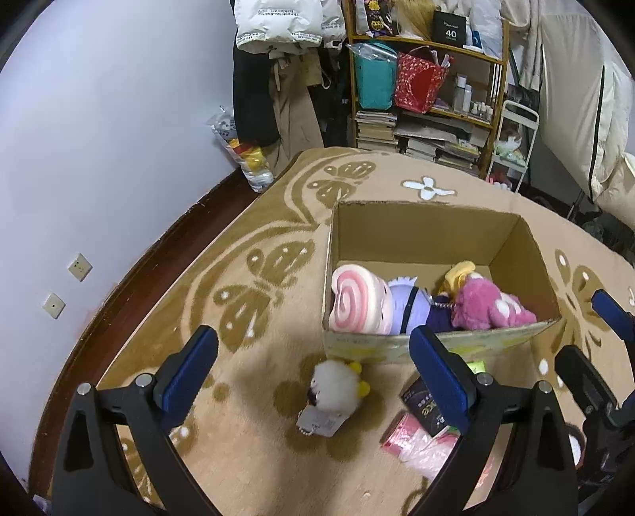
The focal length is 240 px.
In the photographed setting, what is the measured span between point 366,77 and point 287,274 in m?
0.960

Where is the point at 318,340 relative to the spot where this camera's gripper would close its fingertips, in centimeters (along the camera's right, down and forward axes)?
(0.5, 6.1, 14.9)

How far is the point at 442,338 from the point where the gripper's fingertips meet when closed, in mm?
107

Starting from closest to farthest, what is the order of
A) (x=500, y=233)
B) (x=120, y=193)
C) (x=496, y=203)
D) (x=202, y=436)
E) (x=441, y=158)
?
(x=202, y=436)
(x=500, y=233)
(x=496, y=203)
(x=120, y=193)
(x=441, y=158)

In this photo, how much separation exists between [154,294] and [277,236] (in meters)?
0.858

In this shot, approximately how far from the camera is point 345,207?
26.1 centimetres

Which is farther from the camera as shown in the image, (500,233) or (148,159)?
(148,159)

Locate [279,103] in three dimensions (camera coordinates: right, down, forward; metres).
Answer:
(-0.155, -0.702, 0.936)

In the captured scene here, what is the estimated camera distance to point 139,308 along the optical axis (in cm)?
87.9

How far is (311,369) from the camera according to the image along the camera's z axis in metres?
0.256

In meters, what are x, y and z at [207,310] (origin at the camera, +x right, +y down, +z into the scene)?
(-0.154, 0.074, 0.325)

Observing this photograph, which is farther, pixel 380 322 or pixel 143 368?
pixel 143 368

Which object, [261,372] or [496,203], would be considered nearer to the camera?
[261,372]

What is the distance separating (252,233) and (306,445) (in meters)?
0.341

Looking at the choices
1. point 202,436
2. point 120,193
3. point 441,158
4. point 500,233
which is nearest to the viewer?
point 202,436

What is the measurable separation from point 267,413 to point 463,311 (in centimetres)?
22.2

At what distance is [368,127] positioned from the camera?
1029 mm

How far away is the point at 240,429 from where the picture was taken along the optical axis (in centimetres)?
20.9

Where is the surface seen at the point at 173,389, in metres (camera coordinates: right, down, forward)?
(-0.047, 0.043, 0.063)

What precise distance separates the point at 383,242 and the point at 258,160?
1.003m

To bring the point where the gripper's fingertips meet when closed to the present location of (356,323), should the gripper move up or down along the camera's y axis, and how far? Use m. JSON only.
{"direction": "down", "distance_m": 0.021}

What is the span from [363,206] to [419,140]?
102.3 cm

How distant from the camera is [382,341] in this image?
0.576 ft

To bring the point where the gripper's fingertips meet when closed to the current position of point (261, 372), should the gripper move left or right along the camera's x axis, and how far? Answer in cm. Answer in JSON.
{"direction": "left", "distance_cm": 6.0}

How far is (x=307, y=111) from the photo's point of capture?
993mm

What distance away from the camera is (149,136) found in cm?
74.2

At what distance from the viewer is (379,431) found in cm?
20.4
